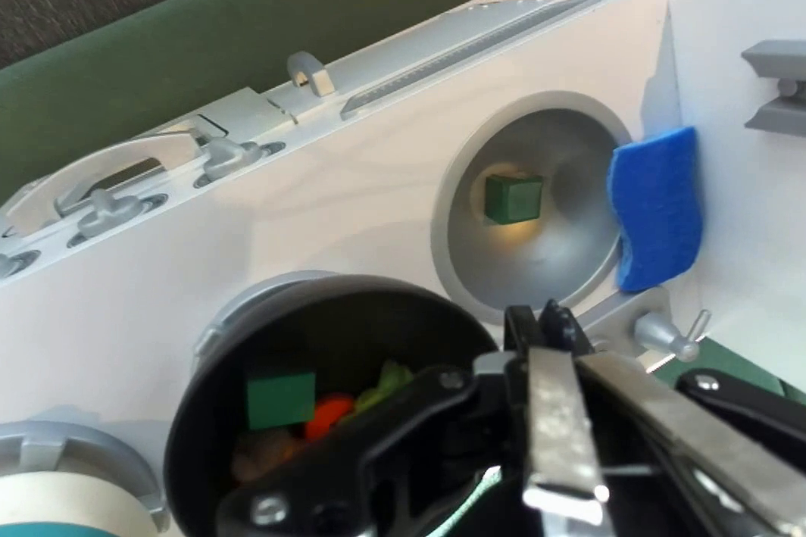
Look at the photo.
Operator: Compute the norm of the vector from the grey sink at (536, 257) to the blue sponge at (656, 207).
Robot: 3.7 inches
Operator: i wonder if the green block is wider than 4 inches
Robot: No
